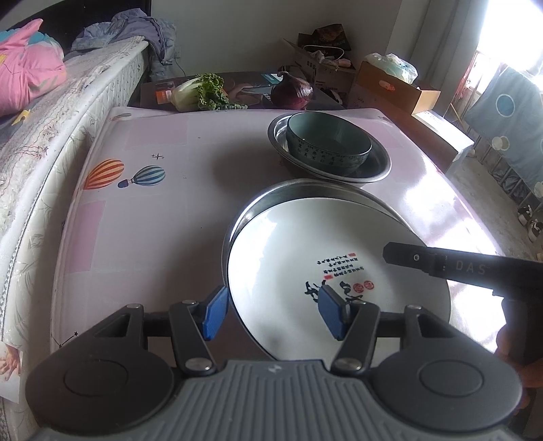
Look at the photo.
- the point at (x=249, y=122) camera depth (inches): 16.0
- range to the point at (x=426, y=150) (inches): 33.9
- camera depth of the silver metal dish at (x=305, y=189) (inches): 9.8
- the point at (x=434, y=212) ↔ the white plate at (x=305, y=257) distance (inches): 10.5
